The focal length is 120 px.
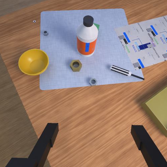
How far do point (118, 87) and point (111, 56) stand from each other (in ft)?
0.427

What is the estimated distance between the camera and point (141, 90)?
1.403ft

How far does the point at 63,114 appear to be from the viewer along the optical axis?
393 millimetres

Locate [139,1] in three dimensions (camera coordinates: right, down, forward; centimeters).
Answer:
(27.5, -40.3, 57.2)

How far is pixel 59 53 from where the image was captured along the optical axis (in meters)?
0.464

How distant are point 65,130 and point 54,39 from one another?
0.348 metres

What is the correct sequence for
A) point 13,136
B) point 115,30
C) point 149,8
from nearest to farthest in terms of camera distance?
point 115,30 < point 149,8 < point 13,136

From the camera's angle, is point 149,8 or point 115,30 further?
point 149,8

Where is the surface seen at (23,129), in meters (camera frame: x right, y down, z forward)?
(-0.503, 0.385, 1.020)

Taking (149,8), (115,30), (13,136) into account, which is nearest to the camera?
(115,30)

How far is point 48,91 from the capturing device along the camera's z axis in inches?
16.35

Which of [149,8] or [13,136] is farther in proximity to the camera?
[13,136]

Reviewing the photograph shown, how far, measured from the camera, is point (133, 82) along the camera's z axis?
0.436 metres

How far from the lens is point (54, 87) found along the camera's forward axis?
1.380 ft

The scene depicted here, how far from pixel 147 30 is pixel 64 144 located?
0.556 metres

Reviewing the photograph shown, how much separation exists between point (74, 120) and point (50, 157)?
0.405 ft

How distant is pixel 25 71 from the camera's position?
1.363 feet

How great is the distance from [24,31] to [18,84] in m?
0.230

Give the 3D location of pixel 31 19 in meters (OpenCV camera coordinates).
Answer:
(-0.224, -0.275, 0.513)

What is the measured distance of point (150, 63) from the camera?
1.518 ft

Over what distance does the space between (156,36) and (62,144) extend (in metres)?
0.560

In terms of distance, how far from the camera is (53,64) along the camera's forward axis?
1.470 ft
